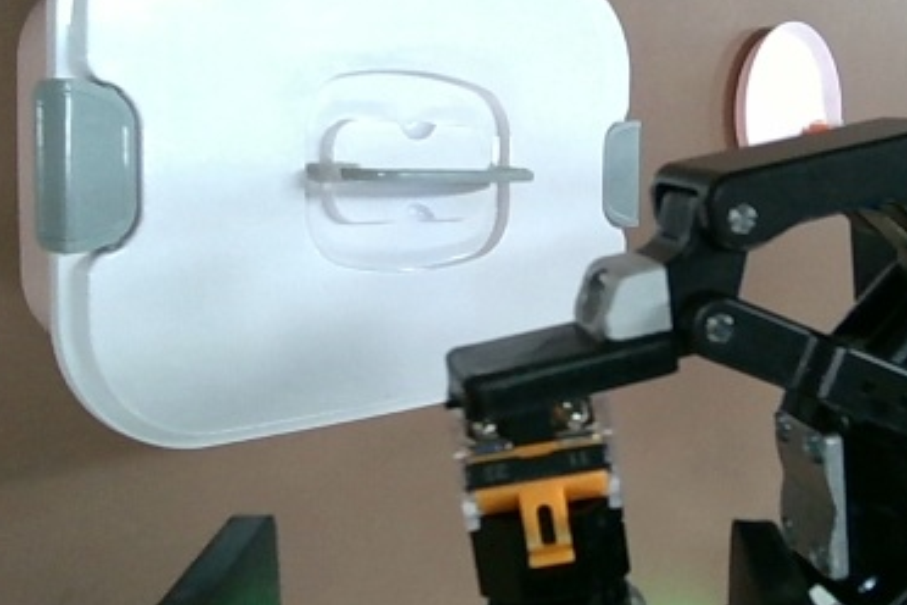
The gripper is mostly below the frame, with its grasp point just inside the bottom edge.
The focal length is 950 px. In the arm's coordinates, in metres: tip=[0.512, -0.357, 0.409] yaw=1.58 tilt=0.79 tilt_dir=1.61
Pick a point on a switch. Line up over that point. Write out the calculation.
Switch: at (547, 513)
Spot straight below the gripper: (501, 585)
Gap right in the image ≈ 0.003 m
Gap up in the image ≈ 0.014 m
Image right, in the arm's axes = (cos(yaw), sin(yaw)) = (cos(1.58), sin(1.58)) = (-0.009, 1.000)
Image up, in the arm's axes = (-sin(yaw), cos(yaw)) = (-1.000, -0.009)
Move = gap right × image right + gap up × image up = 0.003 × (-0.009, 1.000) + 0.014 × (-1.000, -0.009) = (-0.014, 0.003) m
Goal = tip + move = (0.512, -0.357) + (-0.014, 0.003) = (0.498, -0.354) m
Distance to move = √((-0.014)² + 0.003²) = 0.014 m
Already lined up (within 0.02 m)? 0.014 < 0.02, so yes
